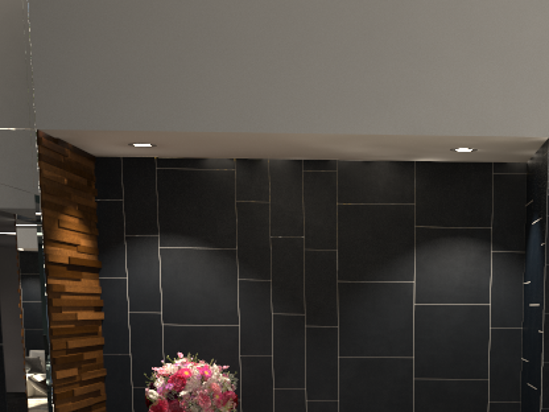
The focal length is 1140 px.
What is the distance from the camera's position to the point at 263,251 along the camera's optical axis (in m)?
8.93

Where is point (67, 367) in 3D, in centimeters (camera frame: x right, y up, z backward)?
(-141, -109, -806)

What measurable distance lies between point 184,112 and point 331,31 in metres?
1.05

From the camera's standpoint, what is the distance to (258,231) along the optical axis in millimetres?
8942

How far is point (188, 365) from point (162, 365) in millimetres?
793

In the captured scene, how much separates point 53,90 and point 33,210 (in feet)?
2.41

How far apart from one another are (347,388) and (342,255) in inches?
39.1

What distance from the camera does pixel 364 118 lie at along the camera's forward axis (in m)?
7.62

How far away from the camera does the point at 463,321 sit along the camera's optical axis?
28.6 ft

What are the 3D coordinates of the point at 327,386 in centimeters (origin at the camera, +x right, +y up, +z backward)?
(38, -132, -880)

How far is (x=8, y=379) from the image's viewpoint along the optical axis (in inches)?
305

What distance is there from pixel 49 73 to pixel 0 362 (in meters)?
1.81

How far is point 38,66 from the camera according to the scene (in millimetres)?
7858

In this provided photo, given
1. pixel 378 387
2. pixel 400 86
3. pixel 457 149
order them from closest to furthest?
pixel 400 86 < pixel 457 149 < pixel 378 387

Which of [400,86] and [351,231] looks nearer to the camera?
[400,86]

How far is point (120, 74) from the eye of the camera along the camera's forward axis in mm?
7805

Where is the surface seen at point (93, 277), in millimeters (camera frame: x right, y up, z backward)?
(-1332, -539, -8876)

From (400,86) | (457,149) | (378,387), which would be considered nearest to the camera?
(400,86)

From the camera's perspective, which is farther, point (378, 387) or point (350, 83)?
point (378, 387)

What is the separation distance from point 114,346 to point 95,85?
6.92 feet

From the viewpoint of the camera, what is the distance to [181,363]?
27.0 feet

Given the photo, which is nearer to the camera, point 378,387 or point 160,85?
point 160,85

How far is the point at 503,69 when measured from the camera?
756 cm
